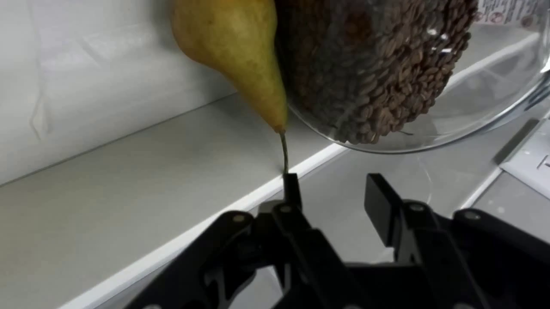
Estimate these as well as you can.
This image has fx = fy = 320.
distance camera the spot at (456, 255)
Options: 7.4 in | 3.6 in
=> 3.6 in
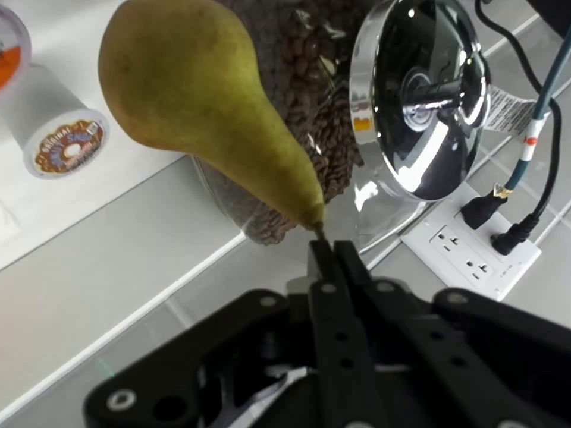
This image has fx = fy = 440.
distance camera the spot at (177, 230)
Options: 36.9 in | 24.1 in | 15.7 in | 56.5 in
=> 15.7 in
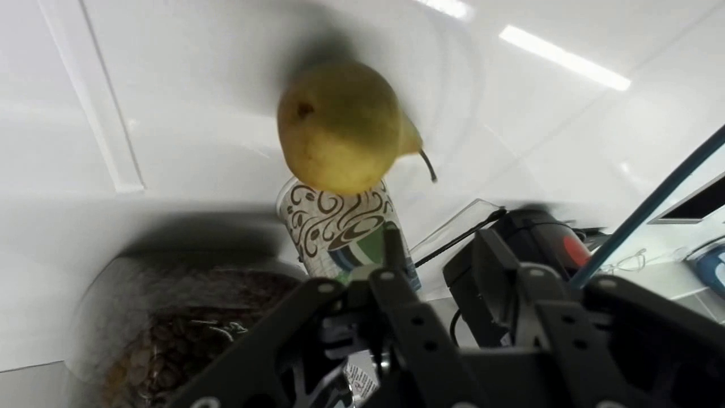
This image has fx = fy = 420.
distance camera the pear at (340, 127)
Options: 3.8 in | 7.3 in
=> 7.3 in
